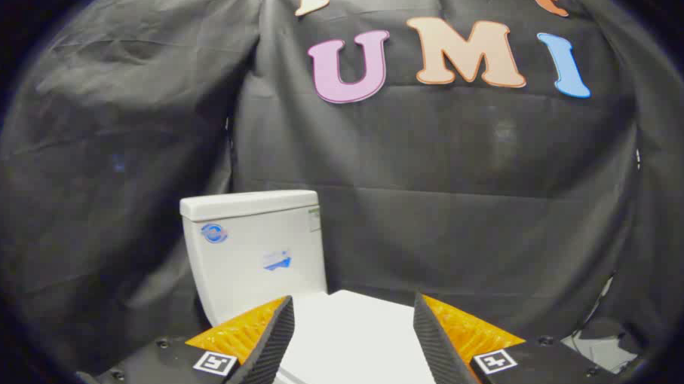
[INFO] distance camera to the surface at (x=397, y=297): 725 mm.
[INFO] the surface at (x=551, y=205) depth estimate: 550 mm.
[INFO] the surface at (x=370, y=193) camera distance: 758 mm.
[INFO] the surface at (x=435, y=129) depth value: 670 mm.
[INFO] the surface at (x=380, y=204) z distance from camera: 747 mm.
